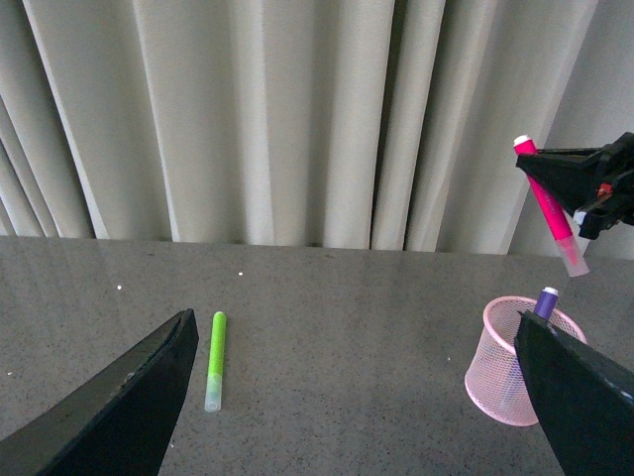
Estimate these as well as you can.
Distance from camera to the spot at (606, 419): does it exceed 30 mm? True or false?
true
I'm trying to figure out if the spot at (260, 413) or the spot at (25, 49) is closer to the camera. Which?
spot at (260, 413)
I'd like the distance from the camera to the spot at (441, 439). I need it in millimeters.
378
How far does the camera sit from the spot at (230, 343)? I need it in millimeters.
470
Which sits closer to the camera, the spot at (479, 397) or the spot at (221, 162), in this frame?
spot at (479, 397)
